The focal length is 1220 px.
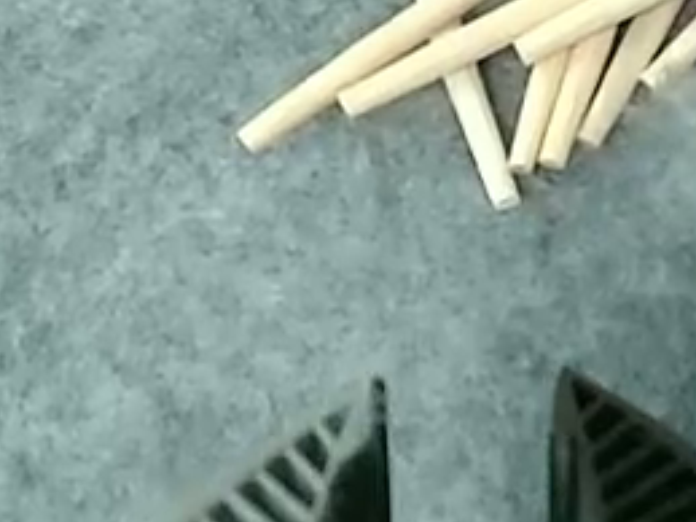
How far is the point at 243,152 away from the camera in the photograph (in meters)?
0.17

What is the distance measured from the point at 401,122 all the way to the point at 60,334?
0.185ft

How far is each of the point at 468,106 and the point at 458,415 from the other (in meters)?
0.04

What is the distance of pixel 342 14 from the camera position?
17.5cm

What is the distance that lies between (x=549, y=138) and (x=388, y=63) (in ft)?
0.09

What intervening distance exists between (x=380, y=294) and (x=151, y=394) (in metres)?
0.03

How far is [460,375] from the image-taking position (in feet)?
0.49

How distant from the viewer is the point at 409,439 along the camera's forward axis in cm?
15.1

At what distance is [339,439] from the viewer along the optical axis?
11.5 centimetres

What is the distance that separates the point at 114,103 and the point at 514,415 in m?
0.08

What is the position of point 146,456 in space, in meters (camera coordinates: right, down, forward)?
(-0.026, 0.025, 0.166)

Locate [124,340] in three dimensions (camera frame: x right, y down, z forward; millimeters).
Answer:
(-30, 11, 173)

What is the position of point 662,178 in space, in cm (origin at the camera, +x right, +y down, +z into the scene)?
(3.9, -1.0, 14.7)

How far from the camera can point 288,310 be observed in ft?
0.54

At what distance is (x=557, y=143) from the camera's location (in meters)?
0.15

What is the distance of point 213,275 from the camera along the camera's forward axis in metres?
0.17

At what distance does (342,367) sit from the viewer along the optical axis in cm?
15.8

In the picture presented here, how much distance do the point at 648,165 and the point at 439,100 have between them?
0.101ft
